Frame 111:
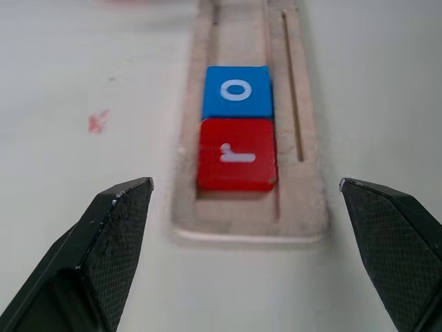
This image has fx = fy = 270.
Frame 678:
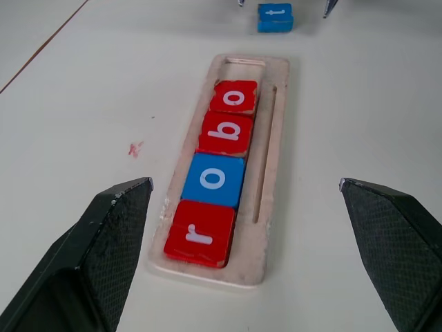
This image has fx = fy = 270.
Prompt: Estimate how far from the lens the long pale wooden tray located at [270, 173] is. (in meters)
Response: 0.159

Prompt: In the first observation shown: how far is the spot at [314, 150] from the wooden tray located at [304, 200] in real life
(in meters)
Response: 0.024

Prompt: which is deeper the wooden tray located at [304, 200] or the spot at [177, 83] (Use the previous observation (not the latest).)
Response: spot at [177, 83]

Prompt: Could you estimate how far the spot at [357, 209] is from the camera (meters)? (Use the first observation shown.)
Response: 0.089

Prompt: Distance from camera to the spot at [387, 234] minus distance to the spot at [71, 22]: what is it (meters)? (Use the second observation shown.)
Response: -0.176

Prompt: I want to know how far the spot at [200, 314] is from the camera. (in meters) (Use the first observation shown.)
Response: 0.087

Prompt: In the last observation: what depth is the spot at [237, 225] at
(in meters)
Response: 0.145

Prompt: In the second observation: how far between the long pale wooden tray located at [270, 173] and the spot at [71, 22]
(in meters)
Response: 0.237

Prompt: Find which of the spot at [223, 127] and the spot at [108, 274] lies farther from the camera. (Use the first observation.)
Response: spot at [223, 127]

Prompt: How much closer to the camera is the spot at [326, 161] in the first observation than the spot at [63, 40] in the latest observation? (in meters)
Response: 0.123

